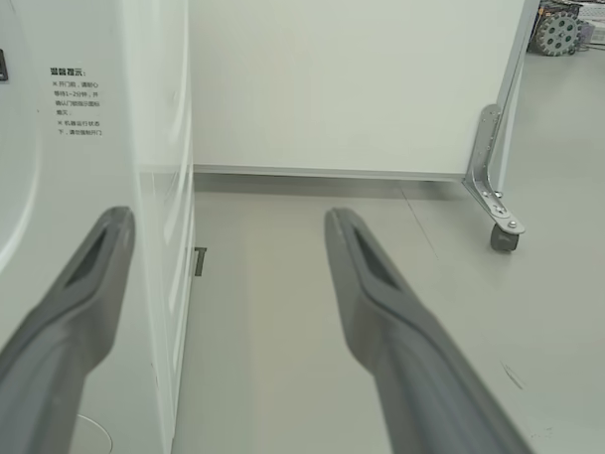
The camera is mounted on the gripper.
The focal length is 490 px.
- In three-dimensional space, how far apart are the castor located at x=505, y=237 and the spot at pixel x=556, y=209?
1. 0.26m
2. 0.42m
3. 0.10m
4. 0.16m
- 1
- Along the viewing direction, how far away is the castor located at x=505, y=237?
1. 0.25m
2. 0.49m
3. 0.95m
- 3
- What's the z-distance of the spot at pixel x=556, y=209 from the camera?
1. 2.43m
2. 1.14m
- 2
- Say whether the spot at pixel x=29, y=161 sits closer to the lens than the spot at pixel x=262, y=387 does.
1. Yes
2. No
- 1
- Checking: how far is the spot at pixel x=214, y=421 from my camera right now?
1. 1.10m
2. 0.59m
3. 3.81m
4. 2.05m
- 2
